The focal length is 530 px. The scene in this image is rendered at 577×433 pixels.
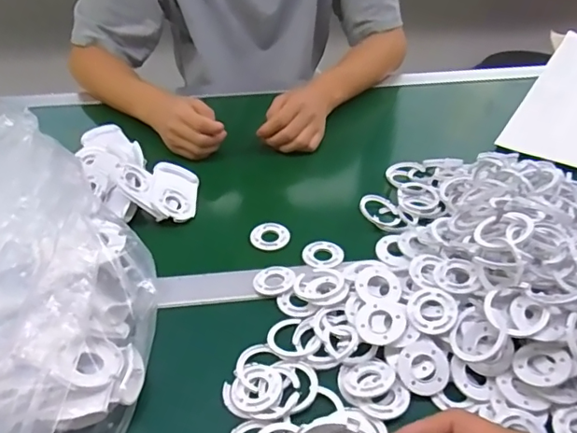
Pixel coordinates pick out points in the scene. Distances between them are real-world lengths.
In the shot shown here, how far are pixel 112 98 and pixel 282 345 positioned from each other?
0.534 m

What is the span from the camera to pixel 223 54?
3.067ft

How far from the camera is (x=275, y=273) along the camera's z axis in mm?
556

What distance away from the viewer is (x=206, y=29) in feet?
2.957

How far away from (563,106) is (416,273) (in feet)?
1.778

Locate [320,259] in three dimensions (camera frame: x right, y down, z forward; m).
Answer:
(0.036, 0.048, 0.582)

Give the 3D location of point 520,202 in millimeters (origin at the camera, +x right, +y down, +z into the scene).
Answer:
(224, -14, 508)

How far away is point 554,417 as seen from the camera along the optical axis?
422mm

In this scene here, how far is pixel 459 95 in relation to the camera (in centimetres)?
86.6

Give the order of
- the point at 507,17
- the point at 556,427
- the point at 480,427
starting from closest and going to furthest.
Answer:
the point at 480,427 → the point at 556,427 → the point at 507,17

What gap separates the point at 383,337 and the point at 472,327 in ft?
0.257

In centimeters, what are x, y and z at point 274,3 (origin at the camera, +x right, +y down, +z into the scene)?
(-2.3, -35.9, 88.6)

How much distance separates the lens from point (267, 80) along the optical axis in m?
0.960

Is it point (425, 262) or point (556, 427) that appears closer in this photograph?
point (556, 427)

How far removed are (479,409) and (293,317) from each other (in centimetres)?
18.3

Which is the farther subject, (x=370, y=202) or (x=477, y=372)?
(x=370, y=202)

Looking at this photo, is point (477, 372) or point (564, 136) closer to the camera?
point (477, 372)

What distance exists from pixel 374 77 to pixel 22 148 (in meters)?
0.564

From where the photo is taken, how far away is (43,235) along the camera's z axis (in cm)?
42.0

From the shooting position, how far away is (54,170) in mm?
493

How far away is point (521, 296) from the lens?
45.5 cm

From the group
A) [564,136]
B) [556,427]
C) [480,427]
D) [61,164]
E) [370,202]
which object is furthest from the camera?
[564,136]

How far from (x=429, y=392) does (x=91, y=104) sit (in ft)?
2.392
